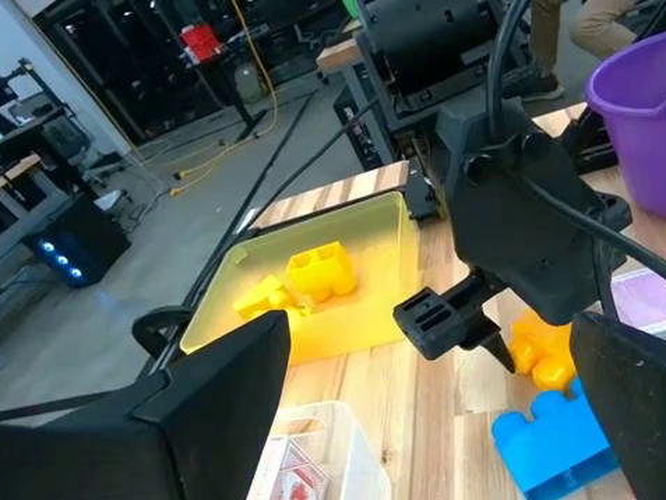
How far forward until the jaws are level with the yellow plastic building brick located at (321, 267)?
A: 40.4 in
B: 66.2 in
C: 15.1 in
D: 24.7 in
C: 15.1 in
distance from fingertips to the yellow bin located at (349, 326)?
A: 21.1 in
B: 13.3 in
B: 13.3 in
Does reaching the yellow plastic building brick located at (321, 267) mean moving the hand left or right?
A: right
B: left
B: left
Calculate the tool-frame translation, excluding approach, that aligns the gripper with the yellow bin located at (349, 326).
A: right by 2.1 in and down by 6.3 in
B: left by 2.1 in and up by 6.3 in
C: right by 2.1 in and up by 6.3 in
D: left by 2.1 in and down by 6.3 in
D: left by 2.1 in and down by 6.3 in
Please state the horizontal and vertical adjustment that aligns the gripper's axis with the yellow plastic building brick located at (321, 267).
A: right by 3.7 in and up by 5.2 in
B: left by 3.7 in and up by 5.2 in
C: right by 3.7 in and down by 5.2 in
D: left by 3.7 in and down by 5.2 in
D: left by 3.7 in and down by 5.2 in
